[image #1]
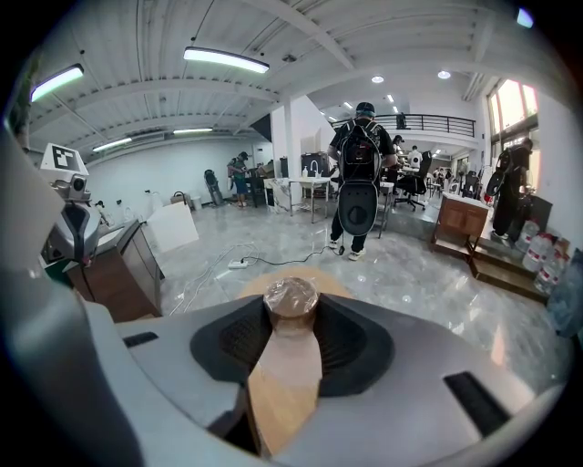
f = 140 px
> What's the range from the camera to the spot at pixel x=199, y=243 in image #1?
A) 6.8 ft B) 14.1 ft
A) 6.8 ft
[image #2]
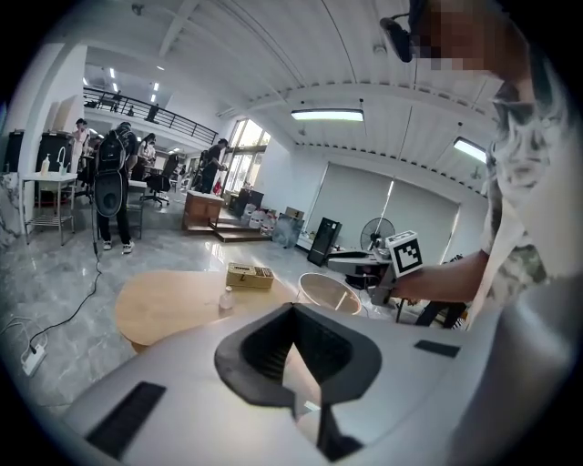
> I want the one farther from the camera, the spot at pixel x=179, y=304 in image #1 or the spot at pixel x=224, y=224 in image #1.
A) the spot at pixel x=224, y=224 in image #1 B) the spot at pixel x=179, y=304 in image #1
A) the spot at pixel x=224, y=224 in image #1
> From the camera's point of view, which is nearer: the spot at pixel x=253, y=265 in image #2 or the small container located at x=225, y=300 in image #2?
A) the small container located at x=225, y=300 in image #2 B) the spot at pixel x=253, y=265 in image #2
A) the small container located at x=225, y=300 in image #2
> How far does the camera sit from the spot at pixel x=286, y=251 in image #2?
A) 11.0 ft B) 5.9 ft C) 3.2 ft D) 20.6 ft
A) 11.0 ft
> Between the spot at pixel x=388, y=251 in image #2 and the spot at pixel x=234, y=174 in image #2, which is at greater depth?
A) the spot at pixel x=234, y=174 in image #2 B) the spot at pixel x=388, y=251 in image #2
A) the spot at pixel x=234, y=174 in image #2
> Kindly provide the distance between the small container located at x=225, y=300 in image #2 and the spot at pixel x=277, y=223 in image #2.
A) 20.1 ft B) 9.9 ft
B) 9.9 ft
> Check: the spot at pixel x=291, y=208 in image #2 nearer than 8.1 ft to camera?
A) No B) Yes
A) No
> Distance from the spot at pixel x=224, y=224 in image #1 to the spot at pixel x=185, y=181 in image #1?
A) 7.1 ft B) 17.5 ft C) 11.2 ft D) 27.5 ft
C) 11.2 ft
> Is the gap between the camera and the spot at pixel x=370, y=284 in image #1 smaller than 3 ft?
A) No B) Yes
A) No
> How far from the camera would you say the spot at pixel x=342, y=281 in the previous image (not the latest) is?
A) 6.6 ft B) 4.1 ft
B) 4.1 ft
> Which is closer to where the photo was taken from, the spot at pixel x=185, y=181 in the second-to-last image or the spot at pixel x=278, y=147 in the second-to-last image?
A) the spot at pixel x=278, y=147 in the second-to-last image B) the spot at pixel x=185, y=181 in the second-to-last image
A) the spot at pixel x=278, y=147 in the second-to-last image
